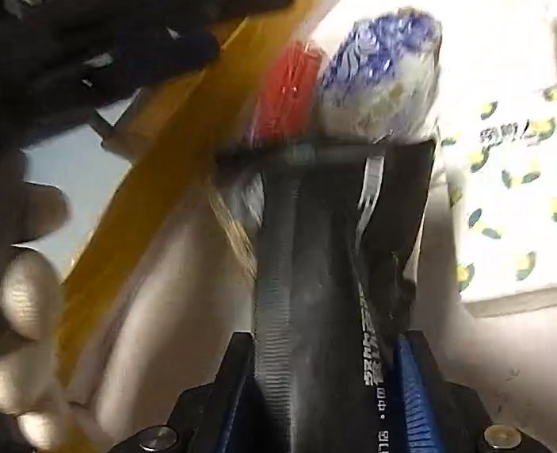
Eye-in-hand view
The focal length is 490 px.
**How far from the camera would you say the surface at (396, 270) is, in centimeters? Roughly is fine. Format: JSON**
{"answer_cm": 12}

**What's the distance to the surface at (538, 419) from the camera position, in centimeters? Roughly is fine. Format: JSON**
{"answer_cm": 12}

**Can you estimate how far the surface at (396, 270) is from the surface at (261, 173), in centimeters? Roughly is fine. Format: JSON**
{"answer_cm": 4}

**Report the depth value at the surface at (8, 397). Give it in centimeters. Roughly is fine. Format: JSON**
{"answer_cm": 11}

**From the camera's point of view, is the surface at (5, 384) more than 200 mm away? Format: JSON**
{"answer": false}

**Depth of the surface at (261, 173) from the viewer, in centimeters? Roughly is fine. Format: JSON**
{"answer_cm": 13}

